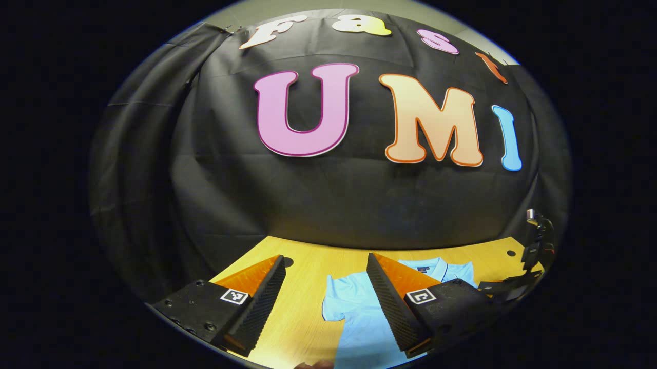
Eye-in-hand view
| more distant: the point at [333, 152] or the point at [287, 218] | point at [287, 218] |
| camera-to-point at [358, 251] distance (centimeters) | 46.0 |
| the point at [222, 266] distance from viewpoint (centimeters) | 50.7 |
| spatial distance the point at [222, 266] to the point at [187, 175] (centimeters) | 44.2 |
